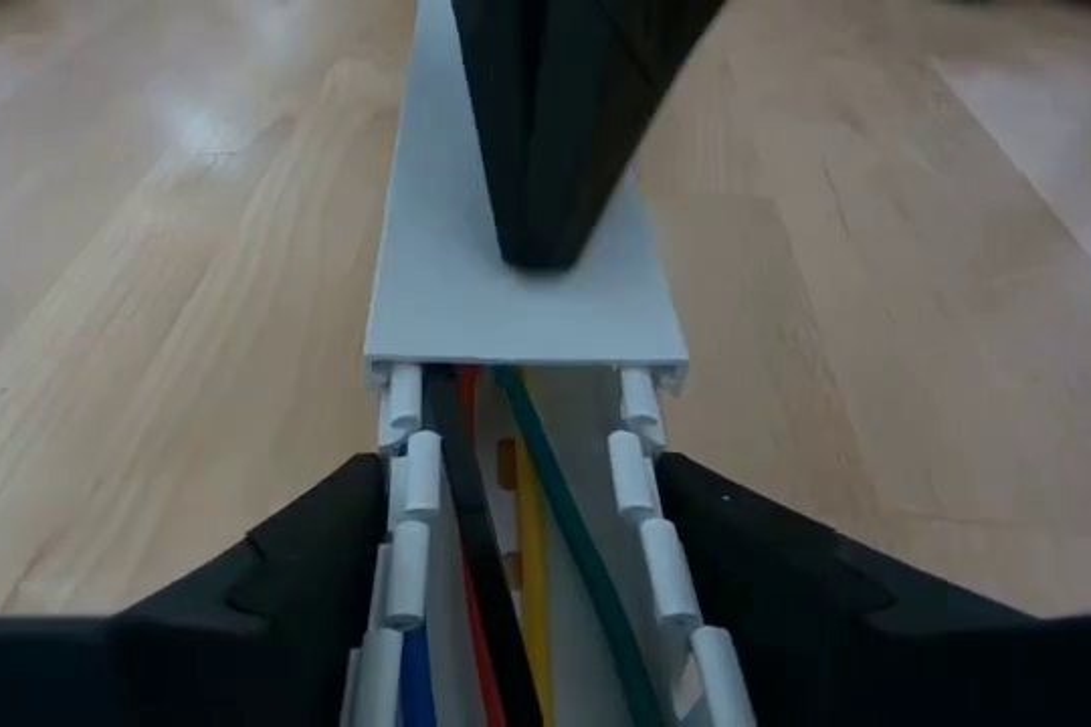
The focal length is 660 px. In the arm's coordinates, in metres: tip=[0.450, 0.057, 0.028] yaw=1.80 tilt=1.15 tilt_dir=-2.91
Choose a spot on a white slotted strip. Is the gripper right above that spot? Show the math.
White slotted strip: pixel (524, 285)
Where the gripper would land: (522, 548)
Error right in the picture ≈ 0.000 m
Error up in the picture ≈ 0.026 m
Picture right, in the arm's axes = (cos(yaw), sin(yaw)) = (cos(1.80), sin(1.80)) = (-0.227, 0.974)
Picture up, in the arm's axes = (-sin(yaw), cos(yaw)) = (-0.974, -0.227)
Move = error right * picture right + error up * picture up = 0.000 * (-0.227, 0.974) + 0.026 * (-0.974, -0.227) = (-0.025, -0.006) m
Goal = tip + move = (0.450, 0.057) + (-0.025, -0.006) = (0.425, 0.051) m
Distance to move = sqrt((-0.025)^2 + (-0.006)^2) = 0.026 m
Lined up (within 0.02 m)? 0.026 >= 0.02, so no
